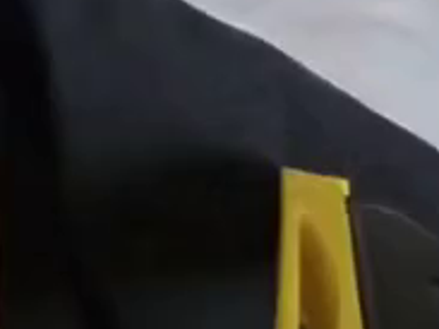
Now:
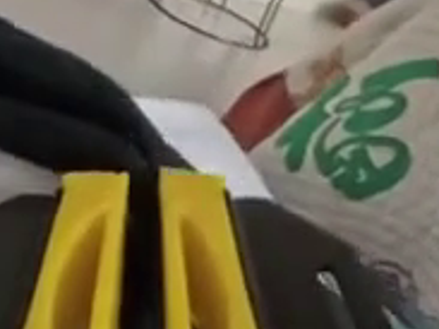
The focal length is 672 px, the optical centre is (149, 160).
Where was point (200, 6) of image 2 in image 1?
out of view
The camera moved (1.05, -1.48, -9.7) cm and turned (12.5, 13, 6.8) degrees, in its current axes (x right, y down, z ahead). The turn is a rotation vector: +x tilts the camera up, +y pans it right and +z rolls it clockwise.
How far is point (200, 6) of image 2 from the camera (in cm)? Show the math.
Match in image 1: out of view, so can't triangulate
Depth: about 242.0 cm
